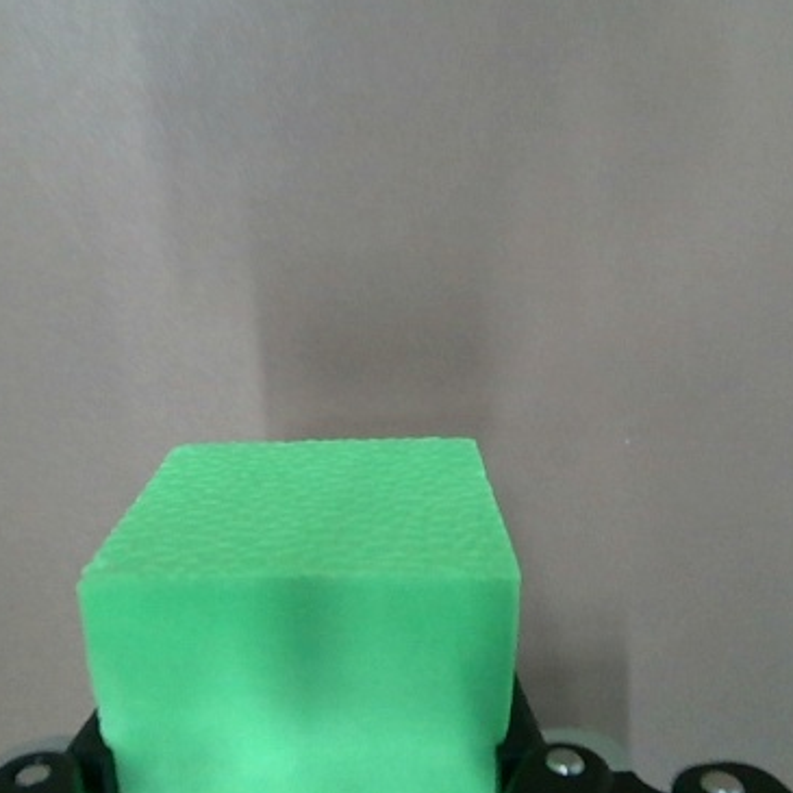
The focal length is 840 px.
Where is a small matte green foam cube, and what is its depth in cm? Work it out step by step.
Location: (300, 602)
Edges: (90, 666), (513, 666)
Span in the image = 513 - 90 = 423 px
Real span ≈ 5.5 cm
Distance = focal length * real span / span in the image = 840 * 5.5 / 423 = 10.9 cm
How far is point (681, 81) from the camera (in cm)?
22.3
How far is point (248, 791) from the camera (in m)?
0.11
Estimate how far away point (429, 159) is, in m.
0.23
